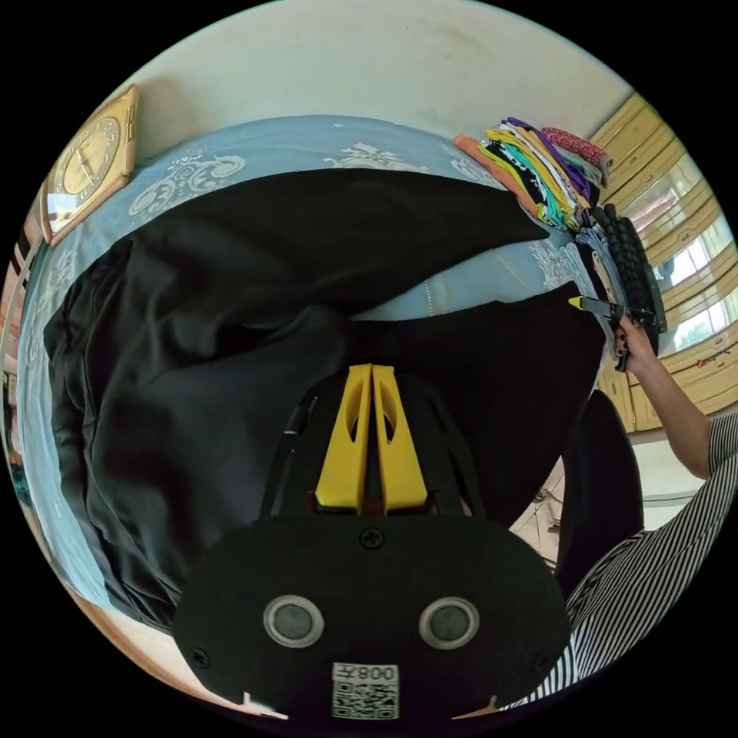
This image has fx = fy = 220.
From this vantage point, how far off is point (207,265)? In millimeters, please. 173 mm
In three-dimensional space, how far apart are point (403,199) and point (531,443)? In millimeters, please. 401 mm
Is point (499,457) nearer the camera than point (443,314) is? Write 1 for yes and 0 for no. 1
